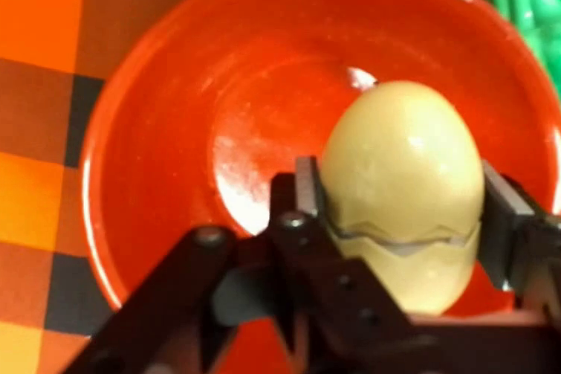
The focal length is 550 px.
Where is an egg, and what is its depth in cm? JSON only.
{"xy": [403, 172], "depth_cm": 13.5}
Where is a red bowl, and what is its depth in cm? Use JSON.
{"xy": [168, 122], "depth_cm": 20.9}
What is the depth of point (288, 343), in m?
0.121
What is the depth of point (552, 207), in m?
0.174
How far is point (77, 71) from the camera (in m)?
0.227
